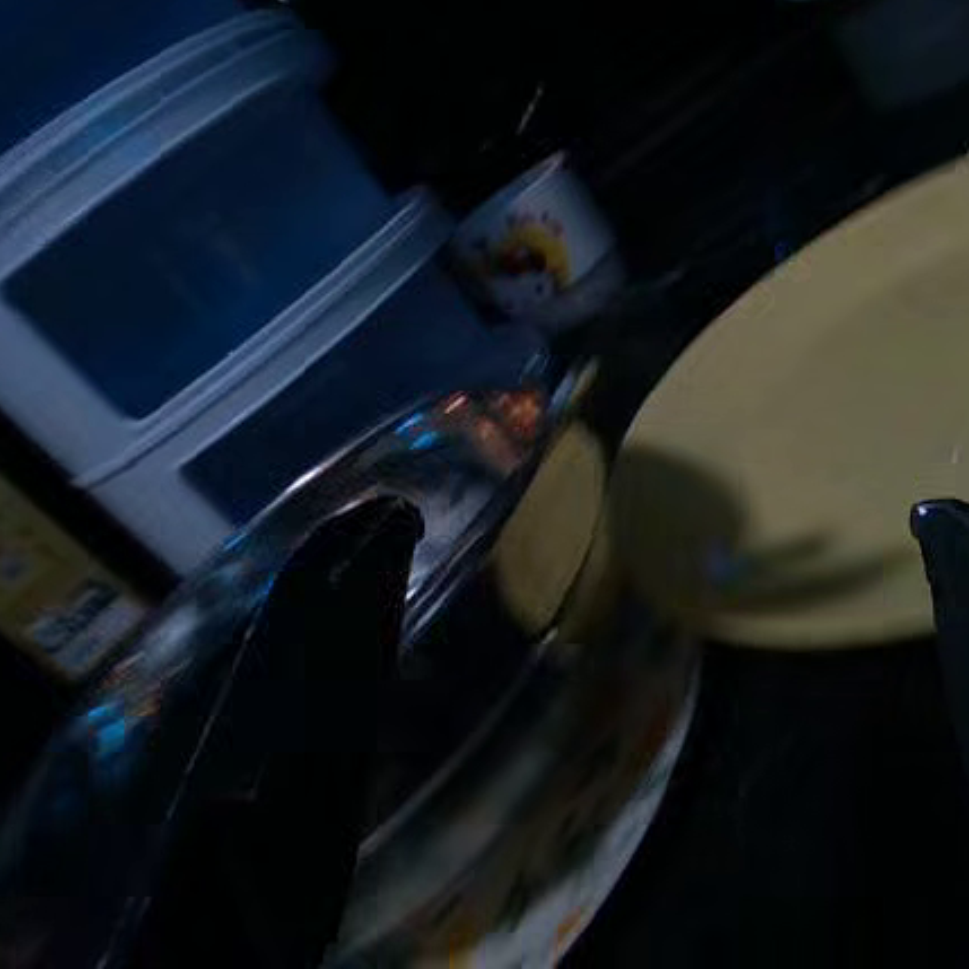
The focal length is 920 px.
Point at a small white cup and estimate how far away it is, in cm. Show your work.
Pixel: (536, 247)
Edge pixels: (499, 190), (580, 319)
Size in the image = sqrt((580 - 499)^2 + (319 - 190)^2) = 152 px
Actual size ≈ 8.6 cm
Depth = focal length * actual size / size in the image = 920 * 8.6 / 152 = 52.1 cm
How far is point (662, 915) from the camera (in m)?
0.187
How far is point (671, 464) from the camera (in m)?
0.302
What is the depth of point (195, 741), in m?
0.066
